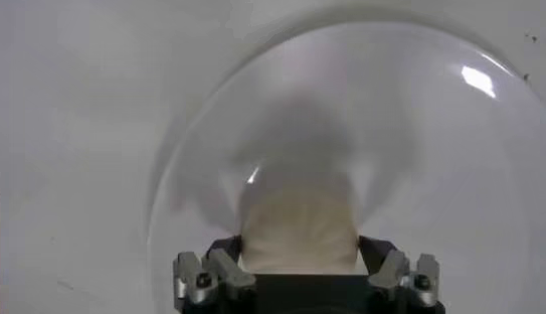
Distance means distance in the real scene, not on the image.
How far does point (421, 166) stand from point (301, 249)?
0.362ft

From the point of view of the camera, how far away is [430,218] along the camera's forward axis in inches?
9.74

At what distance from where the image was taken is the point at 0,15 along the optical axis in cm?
23.1

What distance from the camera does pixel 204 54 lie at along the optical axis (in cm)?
23.9

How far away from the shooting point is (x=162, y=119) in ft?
0.779

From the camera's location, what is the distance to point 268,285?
0.155 m

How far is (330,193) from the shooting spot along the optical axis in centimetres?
23.9

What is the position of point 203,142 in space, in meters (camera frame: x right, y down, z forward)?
(-0.045, -0.009, 0.218)

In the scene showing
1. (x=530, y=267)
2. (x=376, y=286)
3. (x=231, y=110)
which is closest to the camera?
(x=376, y=286)

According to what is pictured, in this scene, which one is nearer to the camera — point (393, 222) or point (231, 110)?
point (231, 110)

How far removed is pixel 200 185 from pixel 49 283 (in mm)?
130

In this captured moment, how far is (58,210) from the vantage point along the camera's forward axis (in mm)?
234

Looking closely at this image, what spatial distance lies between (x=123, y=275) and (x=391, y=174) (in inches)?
8.23

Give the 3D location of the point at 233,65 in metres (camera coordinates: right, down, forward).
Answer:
(-0.028, -0.065, 0.240)

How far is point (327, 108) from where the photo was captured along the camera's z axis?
23.4 centimetres

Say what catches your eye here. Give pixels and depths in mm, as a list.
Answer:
- baozi (298, 215): 240 mm
- plate (443, 161): 245 mm

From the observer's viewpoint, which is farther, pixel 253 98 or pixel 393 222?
pixel 393 222

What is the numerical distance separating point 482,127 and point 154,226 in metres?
0.242
